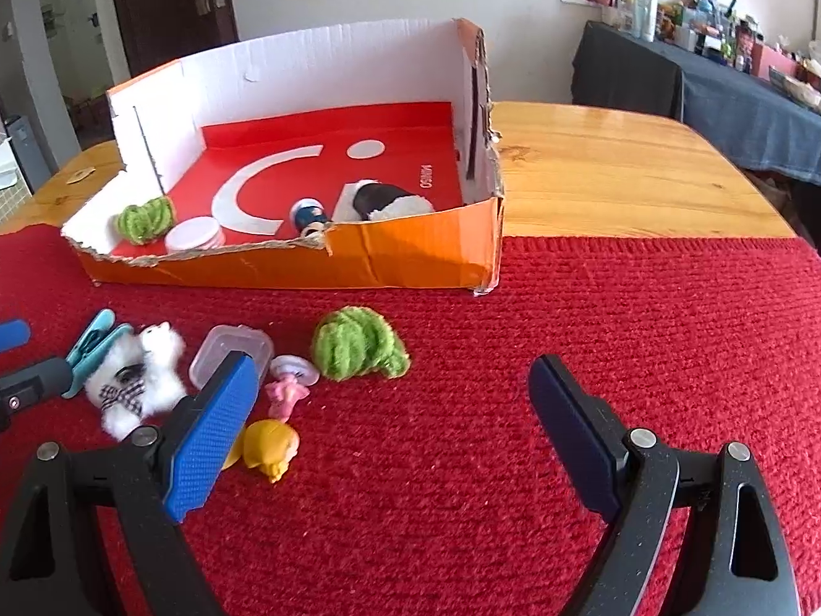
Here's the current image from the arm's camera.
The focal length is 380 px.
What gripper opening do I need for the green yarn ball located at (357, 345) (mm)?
Something like 37 mm.
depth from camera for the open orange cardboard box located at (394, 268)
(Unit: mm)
176 mm.
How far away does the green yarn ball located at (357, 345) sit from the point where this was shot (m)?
It's roughly 0.145 m from the lens.
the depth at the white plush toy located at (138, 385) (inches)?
5.4 in.
